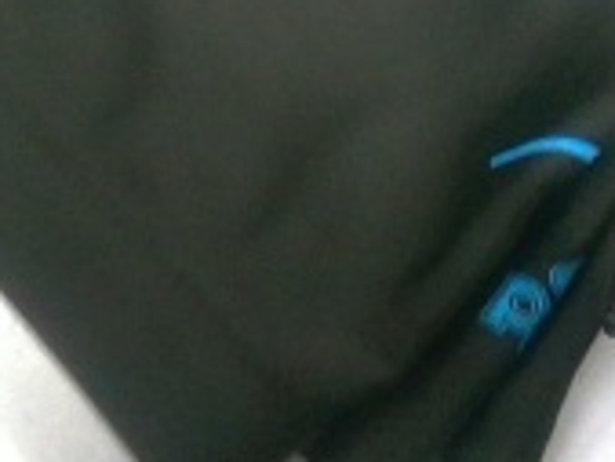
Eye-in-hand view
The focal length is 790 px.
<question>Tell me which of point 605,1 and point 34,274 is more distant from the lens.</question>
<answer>point 605,1</answer>
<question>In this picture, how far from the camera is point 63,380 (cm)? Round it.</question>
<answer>15 centimetres</answer>
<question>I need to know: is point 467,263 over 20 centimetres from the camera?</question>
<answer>no</answer>
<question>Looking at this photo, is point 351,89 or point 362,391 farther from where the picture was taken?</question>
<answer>point 351,89</answer>
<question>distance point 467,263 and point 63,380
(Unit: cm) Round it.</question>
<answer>8 centimetres</answer>
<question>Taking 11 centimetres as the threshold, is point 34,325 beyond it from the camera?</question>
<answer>yes</answer>
